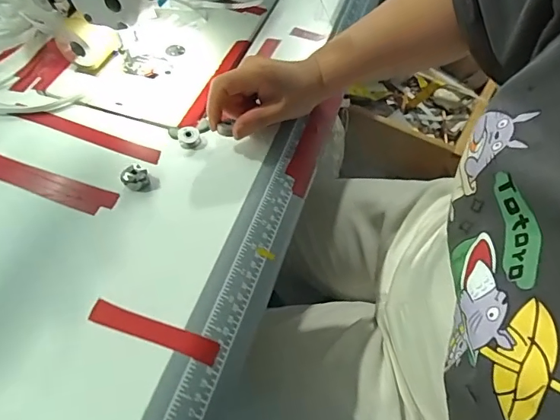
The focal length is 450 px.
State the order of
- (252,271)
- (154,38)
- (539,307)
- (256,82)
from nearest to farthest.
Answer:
1. (539,307)
2. (252,271)
3. (256,82)
4. (154,38)

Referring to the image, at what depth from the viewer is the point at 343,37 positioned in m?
0.447

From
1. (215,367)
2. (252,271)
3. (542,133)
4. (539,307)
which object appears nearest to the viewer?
(539,307)

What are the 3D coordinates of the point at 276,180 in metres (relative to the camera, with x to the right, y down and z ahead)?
(-0.003, -0.028, 0.419)

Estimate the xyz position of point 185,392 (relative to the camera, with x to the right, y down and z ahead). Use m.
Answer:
(-0.065, 0.125, 0.305)

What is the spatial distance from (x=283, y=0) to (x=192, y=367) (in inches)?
19.26

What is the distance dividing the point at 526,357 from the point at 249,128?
28.1 centimetres

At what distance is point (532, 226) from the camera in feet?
0.819

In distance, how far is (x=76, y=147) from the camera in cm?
42.3

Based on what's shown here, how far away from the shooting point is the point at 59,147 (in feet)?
1.392

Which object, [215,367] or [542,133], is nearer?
[542,133]

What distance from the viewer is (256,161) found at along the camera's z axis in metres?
0.427

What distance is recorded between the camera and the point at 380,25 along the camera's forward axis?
1.453 feet

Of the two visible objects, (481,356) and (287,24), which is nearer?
(481,356)

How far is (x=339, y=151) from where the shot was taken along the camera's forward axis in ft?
2.389

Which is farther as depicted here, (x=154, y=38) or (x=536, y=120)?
(x=154, y=38)

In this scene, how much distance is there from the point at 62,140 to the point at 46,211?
8.3 cm

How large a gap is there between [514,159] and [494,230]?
45 millimetres

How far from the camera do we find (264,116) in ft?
1.356

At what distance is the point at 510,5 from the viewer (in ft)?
1.145

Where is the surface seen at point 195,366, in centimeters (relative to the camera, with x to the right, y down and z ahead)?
(-6.0, 11.1, 31.6)

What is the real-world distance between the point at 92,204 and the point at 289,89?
205mm

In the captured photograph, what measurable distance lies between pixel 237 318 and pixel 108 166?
0.189 m
